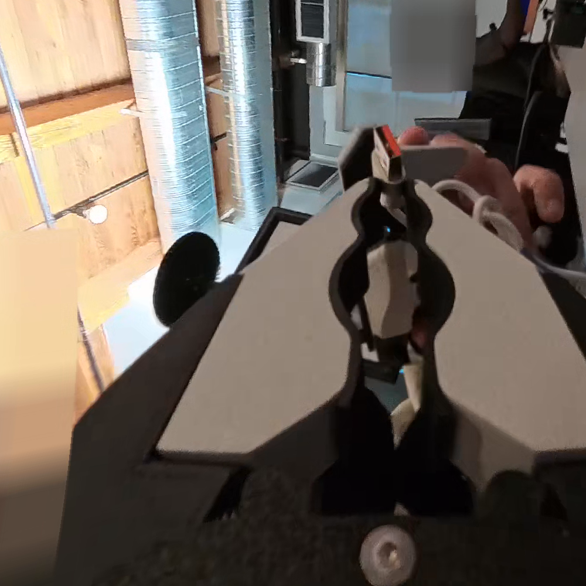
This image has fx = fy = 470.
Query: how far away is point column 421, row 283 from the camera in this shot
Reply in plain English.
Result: About 10.5 centimetres from the camera.
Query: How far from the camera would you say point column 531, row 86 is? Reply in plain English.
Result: Approximately 134.2 centimetres.
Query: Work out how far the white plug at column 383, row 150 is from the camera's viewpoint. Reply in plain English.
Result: Looks like 12.8 centimetres.
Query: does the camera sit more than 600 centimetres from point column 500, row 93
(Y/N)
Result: N
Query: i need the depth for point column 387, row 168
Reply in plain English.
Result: Approximately 12.7 centimetres.
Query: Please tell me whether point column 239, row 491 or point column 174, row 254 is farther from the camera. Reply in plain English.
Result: I'd go with point column 174, row 254.
